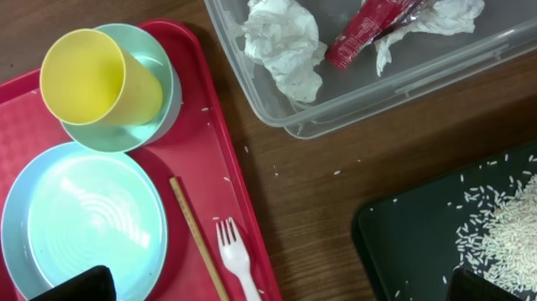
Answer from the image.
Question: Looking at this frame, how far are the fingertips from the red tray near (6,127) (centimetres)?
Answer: approximately 42.0 cm

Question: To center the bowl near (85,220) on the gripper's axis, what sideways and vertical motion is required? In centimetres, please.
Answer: left 20.4 cm; down 13.8 cm

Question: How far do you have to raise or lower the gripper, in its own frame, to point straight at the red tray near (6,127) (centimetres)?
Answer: down 5.7 cm

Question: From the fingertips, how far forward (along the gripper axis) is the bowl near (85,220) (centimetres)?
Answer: approximately 22.5 cm

